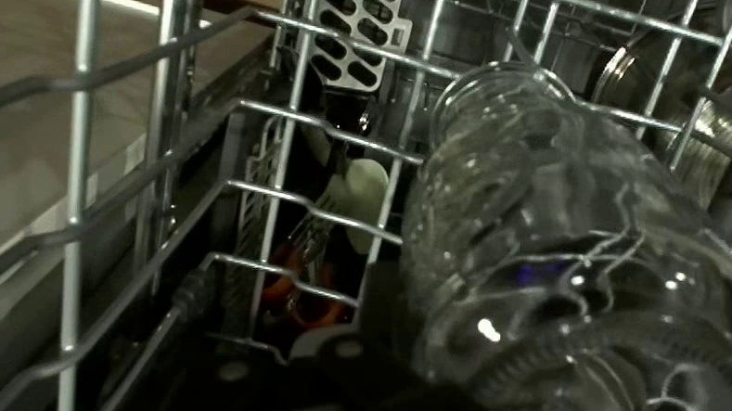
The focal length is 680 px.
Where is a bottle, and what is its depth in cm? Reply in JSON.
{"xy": [584, 297], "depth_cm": 12.3}
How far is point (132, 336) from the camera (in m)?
0.267
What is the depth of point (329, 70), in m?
0.500
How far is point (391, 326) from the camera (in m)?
0.133
